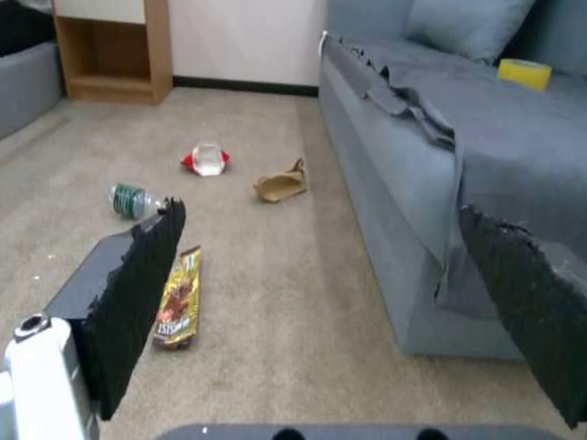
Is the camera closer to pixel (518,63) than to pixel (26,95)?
Yes.
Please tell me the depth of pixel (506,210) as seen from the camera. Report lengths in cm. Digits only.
42.6
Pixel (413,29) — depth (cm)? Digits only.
146.5
